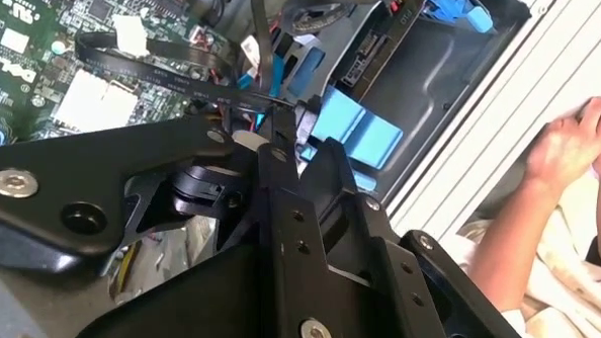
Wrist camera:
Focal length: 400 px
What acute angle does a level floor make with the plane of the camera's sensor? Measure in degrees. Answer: 36 deg.
